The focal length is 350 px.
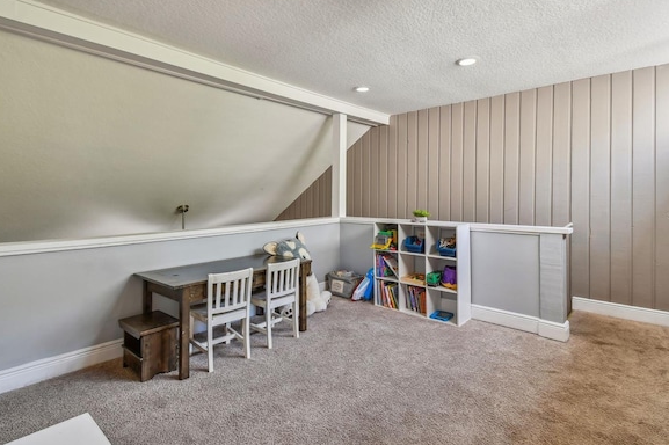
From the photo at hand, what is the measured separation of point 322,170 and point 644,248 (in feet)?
13.7

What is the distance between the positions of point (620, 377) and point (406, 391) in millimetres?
1497

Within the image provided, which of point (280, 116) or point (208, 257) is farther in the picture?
point (280, 116)

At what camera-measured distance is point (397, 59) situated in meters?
3.06

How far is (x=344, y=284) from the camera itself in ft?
13.7

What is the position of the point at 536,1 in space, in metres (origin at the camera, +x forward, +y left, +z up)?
(2.17, -1.28, 1.40)

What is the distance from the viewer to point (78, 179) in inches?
144

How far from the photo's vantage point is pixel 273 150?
481 centimetres

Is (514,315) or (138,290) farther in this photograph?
(514,315)

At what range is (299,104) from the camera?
4.09 m

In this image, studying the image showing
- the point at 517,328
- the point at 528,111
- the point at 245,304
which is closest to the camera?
the point at 245,304

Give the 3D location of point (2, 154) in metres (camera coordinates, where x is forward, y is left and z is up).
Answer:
(3.05, 2.88, 0.59)

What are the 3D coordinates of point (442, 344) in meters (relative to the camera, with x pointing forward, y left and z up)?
(2.90, -0.89, -1.01)

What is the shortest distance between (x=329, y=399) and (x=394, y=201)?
11.2 feet

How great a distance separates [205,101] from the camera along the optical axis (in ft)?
11.7

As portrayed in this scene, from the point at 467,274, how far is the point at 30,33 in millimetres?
3970

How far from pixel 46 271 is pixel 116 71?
5.49ft

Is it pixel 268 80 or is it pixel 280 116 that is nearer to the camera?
pixel 268 80

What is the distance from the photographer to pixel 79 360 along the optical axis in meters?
2.50

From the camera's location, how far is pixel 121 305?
267 centimetres

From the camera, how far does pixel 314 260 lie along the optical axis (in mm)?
4212

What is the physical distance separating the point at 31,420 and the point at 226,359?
3.62 feet

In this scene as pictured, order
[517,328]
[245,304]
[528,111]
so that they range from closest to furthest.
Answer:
[245,304] < [517,328] < [528,111]
